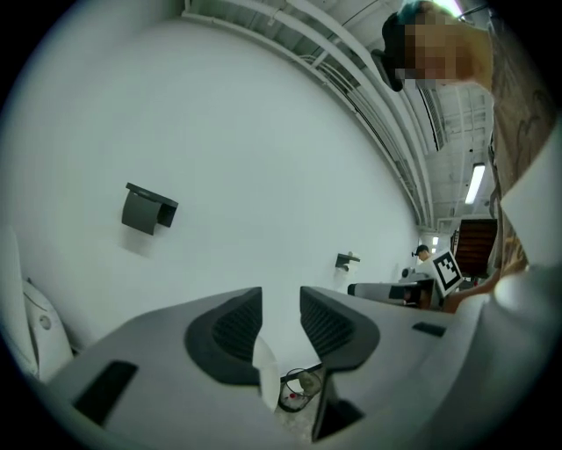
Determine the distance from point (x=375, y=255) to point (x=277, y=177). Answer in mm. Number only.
1279
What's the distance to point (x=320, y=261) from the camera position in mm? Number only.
786
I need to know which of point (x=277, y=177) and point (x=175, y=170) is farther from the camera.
point (x=277, y=177)
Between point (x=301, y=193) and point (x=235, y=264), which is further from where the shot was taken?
point (x=301, y=193)
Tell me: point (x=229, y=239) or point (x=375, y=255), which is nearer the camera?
point (x=229, y=239)
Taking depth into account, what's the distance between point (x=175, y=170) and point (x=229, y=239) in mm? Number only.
358
